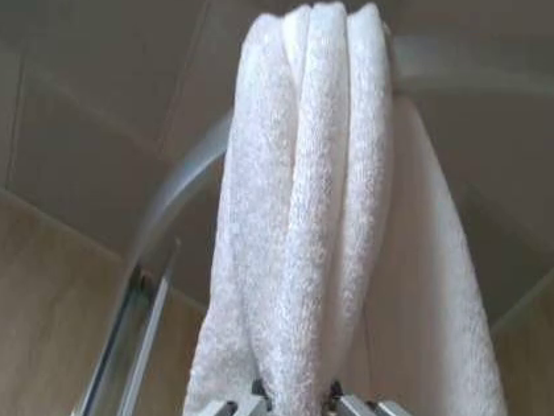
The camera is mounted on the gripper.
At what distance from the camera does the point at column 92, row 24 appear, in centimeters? around 83.0 cm
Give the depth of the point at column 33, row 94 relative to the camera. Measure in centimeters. around 90.7 cm
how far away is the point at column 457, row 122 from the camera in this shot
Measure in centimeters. around 83.9 cm
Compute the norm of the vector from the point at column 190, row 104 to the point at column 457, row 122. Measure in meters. around 0.526 m
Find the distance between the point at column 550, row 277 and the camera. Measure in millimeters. around 980 mm
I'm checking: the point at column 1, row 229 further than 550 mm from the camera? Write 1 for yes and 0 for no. 1
